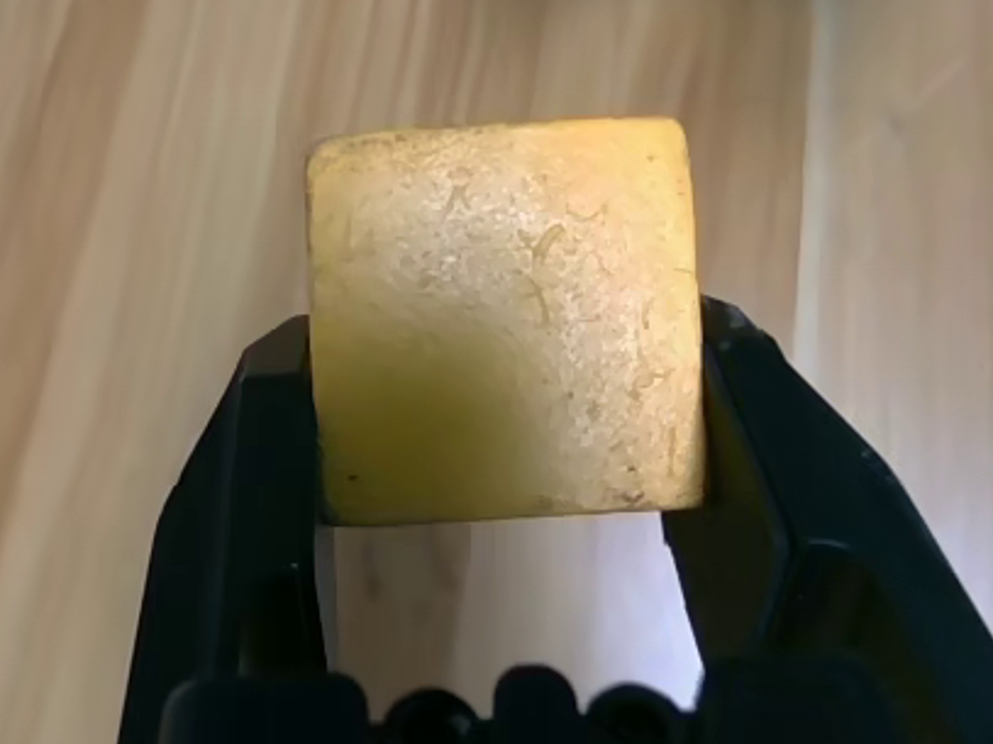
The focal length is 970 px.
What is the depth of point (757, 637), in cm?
8.6
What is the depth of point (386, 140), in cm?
10.4
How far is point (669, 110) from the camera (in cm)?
29.0
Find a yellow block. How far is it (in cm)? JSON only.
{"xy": [508, 301], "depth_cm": 10.1}
